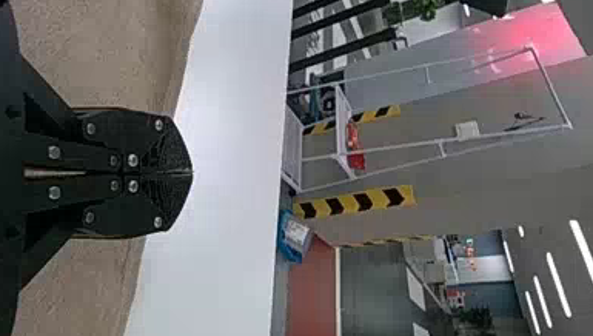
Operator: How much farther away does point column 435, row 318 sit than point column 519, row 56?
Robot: 20.5 feet farther.
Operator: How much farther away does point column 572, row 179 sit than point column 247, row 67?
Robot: 4.2 feet farther.
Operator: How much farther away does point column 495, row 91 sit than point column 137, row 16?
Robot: 5.7 feet farther.
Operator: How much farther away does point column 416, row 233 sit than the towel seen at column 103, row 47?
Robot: 7.2 feet farther.
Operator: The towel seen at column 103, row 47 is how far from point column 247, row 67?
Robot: Approximately 0.7 feet.
